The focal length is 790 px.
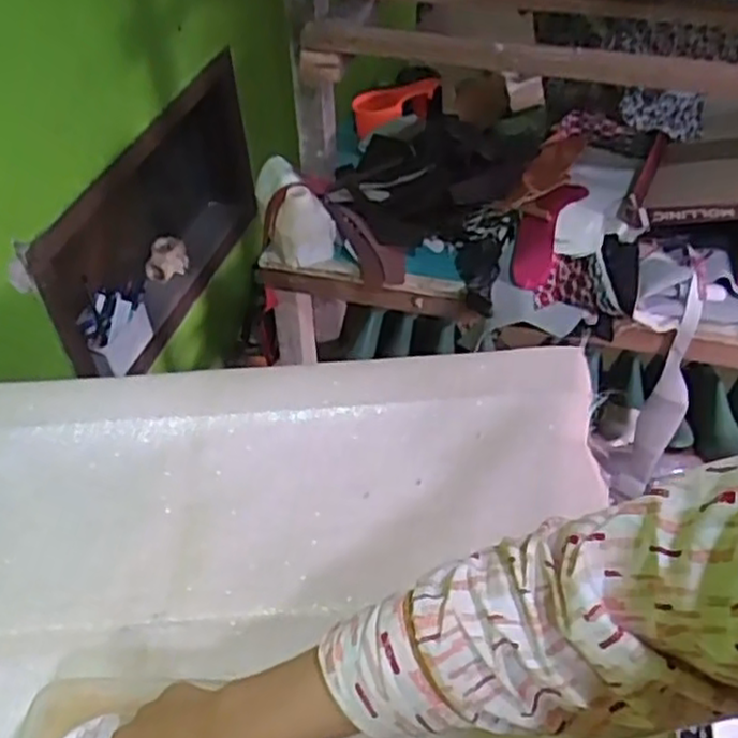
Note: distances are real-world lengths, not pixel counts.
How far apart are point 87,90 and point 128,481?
2.833 feet

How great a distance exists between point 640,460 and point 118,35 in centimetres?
105.7

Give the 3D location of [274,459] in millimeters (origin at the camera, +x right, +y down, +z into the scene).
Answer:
(-80, 77, 666)

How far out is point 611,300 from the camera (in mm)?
931

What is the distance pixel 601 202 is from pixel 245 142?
0.994m

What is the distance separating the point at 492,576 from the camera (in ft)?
1.224

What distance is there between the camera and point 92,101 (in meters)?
1.293

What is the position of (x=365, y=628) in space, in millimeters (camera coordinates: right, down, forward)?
(-2, 130, 395)

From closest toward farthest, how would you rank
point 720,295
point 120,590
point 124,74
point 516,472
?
point 120,590 < point 516,472 < point 720,295 < point 124,74

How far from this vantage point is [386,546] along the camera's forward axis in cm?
62.9

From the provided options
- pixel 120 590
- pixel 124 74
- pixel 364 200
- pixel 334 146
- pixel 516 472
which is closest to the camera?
pixel 120 590

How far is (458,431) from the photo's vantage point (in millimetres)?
684

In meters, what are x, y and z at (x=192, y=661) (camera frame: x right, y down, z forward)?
(-0.125, 0.208, 0.559)

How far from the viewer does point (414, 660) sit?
37.3 centimetres

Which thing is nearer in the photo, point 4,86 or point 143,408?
point 143,408

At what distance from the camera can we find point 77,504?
65.2 centimetres

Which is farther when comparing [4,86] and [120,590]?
[4,86]

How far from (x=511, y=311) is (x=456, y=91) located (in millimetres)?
529

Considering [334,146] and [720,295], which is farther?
[334,146]

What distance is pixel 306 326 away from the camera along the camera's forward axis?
3.884 ft

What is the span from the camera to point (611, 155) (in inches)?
44.41

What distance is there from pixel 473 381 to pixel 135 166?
1.079 meters

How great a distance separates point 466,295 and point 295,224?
0.785 ft
